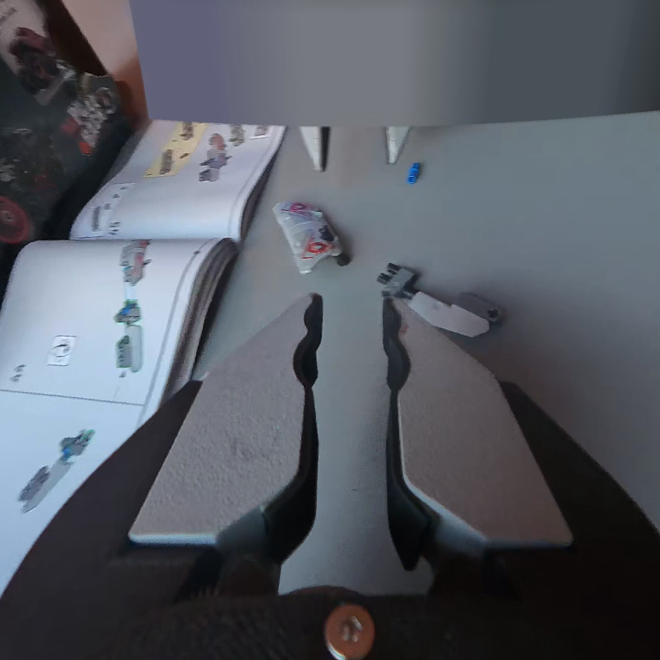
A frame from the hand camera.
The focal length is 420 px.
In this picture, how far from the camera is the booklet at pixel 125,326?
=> 8.6 inches
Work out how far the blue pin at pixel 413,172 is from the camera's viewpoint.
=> 9.8 inches
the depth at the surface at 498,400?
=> 3.4 inches
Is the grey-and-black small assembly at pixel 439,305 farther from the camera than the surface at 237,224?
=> nope
